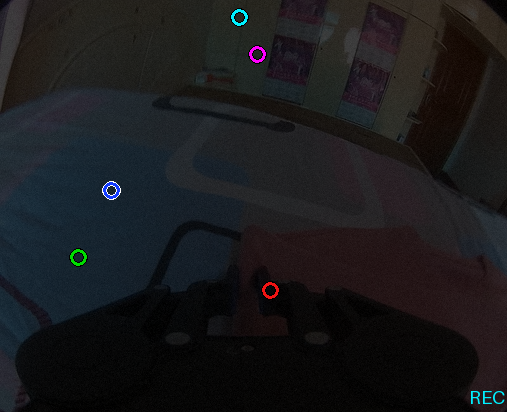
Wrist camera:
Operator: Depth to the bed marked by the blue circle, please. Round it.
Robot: 8 inches
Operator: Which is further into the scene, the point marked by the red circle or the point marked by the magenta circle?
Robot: the point marked by the magenta circle
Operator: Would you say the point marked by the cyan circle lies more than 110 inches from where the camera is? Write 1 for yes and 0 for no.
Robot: 0
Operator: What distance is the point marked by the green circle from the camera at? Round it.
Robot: 6 inches
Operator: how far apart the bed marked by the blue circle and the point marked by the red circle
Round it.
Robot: 7 inches
